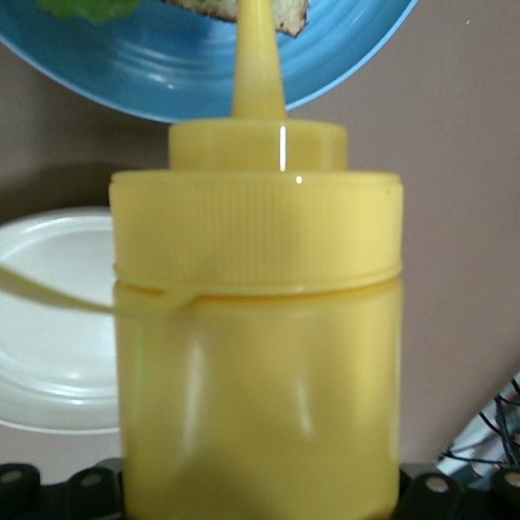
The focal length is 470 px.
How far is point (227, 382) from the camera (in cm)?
7.0
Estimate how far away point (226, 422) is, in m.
0.071
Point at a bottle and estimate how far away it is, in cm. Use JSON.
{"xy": [262, 369], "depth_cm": 7.0}
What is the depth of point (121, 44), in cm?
19.9
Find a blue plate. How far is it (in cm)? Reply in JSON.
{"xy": [159, 64], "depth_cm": 20.6}
